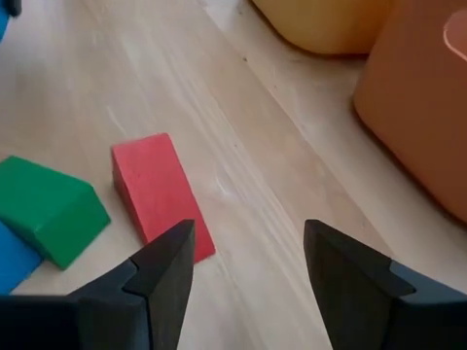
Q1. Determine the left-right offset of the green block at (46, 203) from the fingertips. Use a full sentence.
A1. The lateral move that lines the hand up with the green block at (46, 203) is 81 mm to the left.

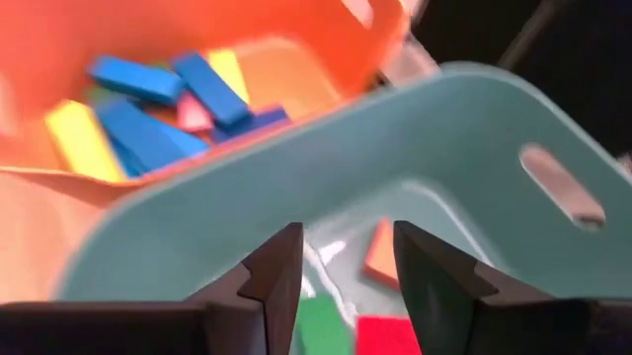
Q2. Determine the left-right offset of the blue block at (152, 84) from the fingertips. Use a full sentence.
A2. The lateral move that lines the hand up with the blue block at (152, 84) is 151 mm to the left.

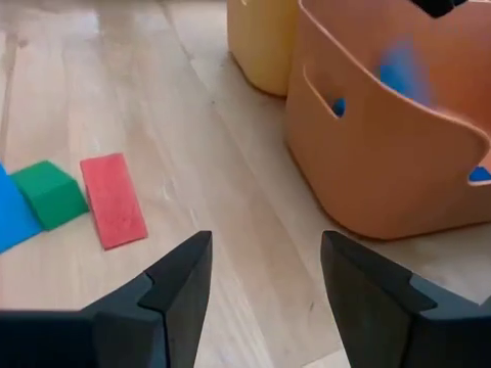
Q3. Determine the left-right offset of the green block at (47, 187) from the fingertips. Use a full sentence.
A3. The lateral move that lines the hand up with the green block at (47, 187) is 132 mm to the left.

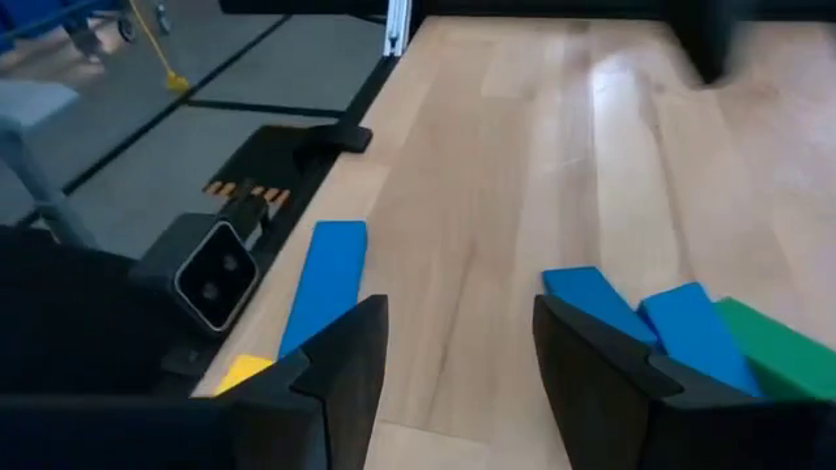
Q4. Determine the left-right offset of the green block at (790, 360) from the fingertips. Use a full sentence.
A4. The lateral move that lines the hand up with the green block at (790, 360) is 136 mm to the right.

